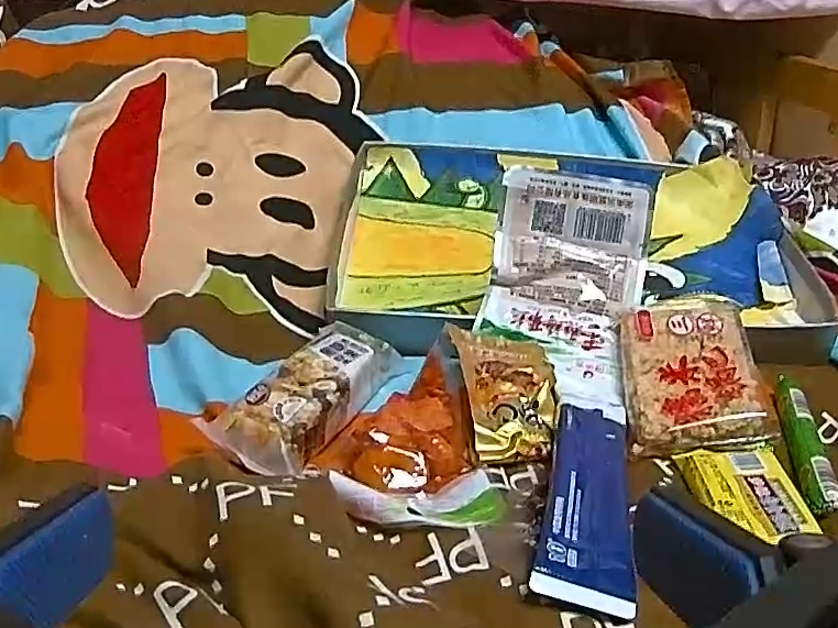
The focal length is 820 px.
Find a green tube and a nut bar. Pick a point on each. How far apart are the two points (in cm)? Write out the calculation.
Green tube: at (804, 440), depth ≈ 38.5 cm
Nut bar: at (297, 401), depth ≈ 39.6 cm
Gap across the image ≈ 26.7 cm
Depth gap = 39.6 − 38.5 = 1.1 cm
Distance = √(gap across the image² + depth gap²) = √(26.7² + 1.1²) = 26.7 cm
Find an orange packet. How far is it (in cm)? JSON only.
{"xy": [395, 451], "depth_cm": 37.7}
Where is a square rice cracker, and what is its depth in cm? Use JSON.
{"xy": [695, 374], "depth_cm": 43.0}
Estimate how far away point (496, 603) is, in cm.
30.2
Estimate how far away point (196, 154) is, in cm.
65.4
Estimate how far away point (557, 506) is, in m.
0.337
